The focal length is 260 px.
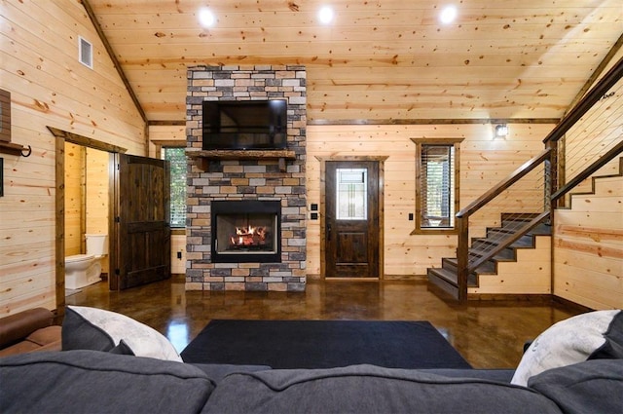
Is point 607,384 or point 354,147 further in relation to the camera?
point 354,147

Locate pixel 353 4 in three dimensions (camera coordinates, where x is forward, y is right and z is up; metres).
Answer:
(3.24, 0.52, 2.48)

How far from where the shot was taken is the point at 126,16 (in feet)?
11.2

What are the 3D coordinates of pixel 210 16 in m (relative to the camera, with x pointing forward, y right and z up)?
(3.34, -1.27, 2.41)

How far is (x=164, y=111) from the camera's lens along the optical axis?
14.9 ft

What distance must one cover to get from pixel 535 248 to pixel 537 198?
160cm

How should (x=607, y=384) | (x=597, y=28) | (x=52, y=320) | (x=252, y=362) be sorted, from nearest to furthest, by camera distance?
(x=607, y=384) < (x=52, y=320) < (x=252, y=362) < (x=597, y=28)

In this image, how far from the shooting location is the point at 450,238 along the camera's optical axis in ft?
15.0

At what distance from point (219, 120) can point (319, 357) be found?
3294 millimetres

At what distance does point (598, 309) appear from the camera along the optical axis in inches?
117

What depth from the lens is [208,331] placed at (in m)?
2.63

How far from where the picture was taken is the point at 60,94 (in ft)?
10.2

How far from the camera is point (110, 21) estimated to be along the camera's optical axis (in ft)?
11.4

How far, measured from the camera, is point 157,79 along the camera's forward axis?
4.11 metres

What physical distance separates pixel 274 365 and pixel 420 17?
4.17 metres

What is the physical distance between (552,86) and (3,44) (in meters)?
6.84

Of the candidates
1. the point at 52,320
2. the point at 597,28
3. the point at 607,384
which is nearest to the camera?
the point at 607,384

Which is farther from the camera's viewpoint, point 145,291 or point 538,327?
point 145,291

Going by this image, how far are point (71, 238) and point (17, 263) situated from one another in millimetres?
2123

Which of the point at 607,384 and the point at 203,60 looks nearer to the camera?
the point at 607,384

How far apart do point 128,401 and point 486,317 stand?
349 cm

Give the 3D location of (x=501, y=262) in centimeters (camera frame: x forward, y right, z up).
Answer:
(347, 250, -73)

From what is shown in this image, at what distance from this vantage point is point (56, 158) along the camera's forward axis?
3.02m
